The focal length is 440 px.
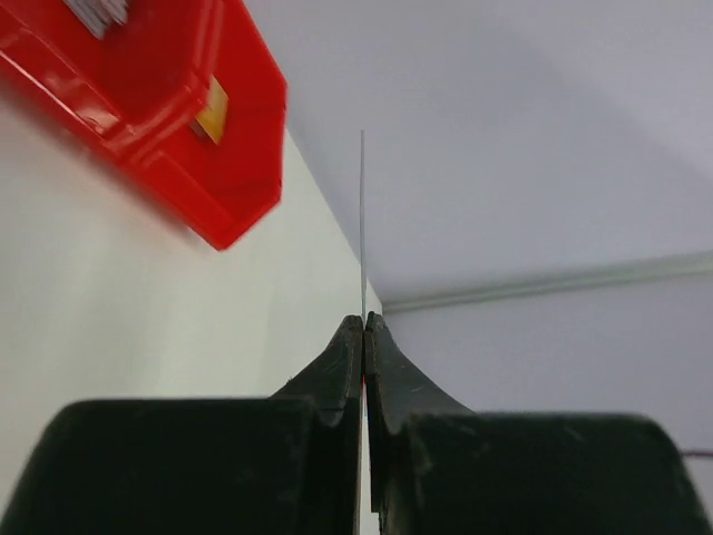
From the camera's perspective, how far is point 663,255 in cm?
88.0

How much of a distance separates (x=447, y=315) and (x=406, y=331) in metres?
0.107

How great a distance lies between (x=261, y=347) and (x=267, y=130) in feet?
0.711

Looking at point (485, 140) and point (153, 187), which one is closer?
point (153, 187)

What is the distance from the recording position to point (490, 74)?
22.24 inches

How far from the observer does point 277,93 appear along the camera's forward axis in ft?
1.362

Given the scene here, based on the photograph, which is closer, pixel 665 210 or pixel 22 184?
pixel 22 184

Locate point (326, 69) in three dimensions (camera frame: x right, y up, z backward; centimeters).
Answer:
(-4.6, 26.0, -56.6)

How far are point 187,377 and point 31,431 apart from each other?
12.2 cm

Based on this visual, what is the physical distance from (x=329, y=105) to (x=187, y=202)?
360mm

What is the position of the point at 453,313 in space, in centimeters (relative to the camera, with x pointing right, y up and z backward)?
(22.2, -11.0, -105.3)

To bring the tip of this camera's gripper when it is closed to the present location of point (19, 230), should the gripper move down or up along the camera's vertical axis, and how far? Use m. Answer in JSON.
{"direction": "up", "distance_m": 0.039}

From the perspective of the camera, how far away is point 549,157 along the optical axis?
0.675m

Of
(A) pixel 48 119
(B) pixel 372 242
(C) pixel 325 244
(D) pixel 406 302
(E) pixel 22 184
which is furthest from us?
(D) pixel 406 302

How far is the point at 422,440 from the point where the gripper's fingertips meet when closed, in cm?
11.7

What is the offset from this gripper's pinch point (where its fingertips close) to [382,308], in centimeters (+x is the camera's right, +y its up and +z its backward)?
(5.1, -8.2, -96.0)

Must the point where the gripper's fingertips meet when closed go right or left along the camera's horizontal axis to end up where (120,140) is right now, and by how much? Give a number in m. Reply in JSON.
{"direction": "left", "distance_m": 0.142}

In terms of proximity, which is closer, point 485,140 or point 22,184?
point 22,184

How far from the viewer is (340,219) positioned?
0.812m

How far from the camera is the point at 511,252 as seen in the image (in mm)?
887

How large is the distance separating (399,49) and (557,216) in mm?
437

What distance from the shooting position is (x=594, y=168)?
692 millimetres

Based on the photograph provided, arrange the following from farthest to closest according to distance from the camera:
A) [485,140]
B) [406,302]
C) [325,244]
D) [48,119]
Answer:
[406,302] > [325,244] > [485,140] > [48,119]

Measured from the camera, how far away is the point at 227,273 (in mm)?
415

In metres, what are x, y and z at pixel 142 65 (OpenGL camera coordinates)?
(-0.142, 0.131, -0.278)

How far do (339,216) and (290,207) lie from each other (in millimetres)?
223

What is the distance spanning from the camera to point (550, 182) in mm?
719
